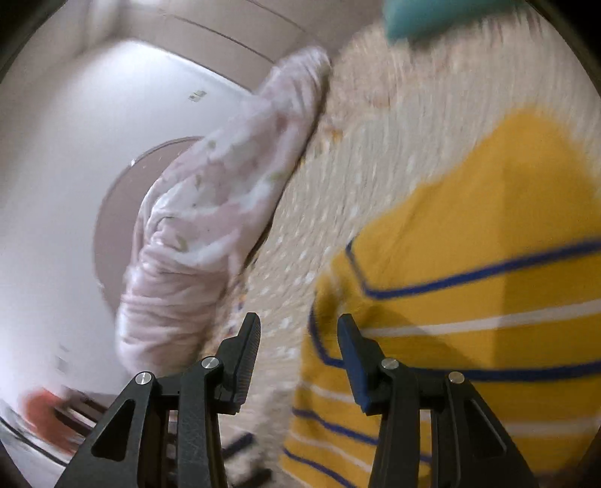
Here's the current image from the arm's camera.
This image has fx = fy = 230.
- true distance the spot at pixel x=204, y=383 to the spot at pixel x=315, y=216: 30.0 centimeters
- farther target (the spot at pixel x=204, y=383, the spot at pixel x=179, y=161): the spot at pixel x=179, y=161
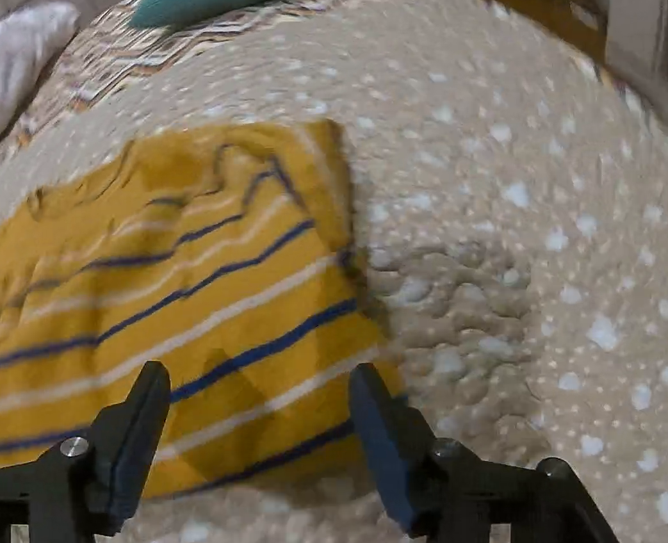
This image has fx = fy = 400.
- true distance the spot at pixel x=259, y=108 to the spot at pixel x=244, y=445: 29.3 centimeters
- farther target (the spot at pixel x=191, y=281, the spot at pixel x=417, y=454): the spot at pixel x=191, y=281
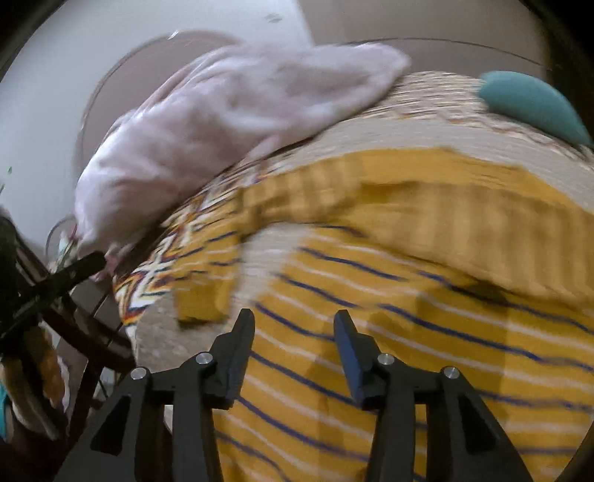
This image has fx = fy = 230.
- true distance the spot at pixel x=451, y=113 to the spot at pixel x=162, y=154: 71.0 centimeters
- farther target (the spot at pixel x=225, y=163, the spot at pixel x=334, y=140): the spot at pixel x=225, y=163
